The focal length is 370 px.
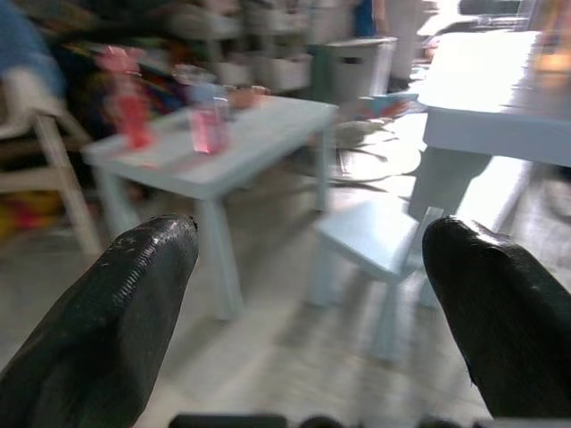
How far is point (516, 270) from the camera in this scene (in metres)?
0.069

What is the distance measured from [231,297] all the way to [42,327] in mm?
997

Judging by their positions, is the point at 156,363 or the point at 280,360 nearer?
the point at 156,363

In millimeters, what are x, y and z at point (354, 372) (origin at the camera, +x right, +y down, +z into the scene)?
(166, 400, 916)

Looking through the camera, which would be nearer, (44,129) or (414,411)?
(414,411)

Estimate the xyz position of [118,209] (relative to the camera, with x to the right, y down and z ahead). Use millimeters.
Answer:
(-539, -15, 1146)

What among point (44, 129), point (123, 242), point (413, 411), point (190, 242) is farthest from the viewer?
point (44, 129)

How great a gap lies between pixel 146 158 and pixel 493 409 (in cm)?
102.2

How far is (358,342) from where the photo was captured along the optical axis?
38.85 inches

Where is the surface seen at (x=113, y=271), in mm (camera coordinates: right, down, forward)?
(-31, 10, 65)

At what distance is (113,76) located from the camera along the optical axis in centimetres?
95.6

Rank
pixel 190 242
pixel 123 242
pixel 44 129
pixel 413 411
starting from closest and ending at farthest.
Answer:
1. pixel 123 242
2. pixel 190 242
3. pixel 413 411
4. pixel 44 129

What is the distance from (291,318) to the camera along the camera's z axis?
1.062 metres

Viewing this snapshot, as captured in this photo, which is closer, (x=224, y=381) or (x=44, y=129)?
(x=224, y=381)

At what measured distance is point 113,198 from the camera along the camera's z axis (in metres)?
1.122

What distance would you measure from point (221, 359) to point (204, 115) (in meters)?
0.637

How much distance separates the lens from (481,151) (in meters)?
0.363

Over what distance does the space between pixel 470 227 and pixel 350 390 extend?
0.902 metres

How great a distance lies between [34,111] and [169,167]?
580 millimetres

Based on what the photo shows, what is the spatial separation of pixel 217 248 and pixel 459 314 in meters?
0.895

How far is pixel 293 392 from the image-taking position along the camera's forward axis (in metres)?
0.876

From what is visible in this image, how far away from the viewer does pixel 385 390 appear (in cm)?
87.8

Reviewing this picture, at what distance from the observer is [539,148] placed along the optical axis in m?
0.340
